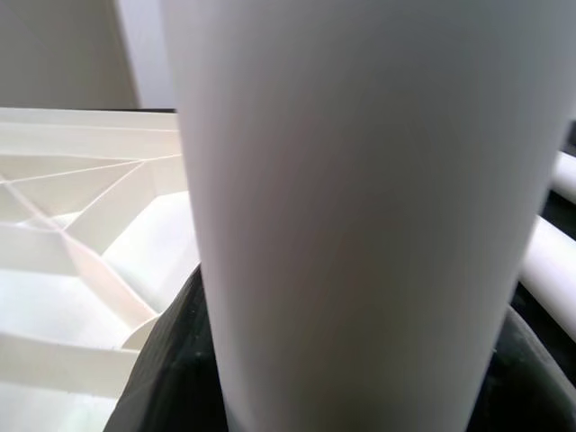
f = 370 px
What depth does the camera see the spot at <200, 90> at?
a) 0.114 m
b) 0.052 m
b
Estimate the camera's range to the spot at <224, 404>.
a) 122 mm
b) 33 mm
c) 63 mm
c
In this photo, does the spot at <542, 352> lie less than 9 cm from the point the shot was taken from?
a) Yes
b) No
a
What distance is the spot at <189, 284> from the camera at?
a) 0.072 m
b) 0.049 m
a
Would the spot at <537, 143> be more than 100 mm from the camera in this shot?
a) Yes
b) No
b
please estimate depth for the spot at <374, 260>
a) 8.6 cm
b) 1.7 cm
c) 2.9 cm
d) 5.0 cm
d
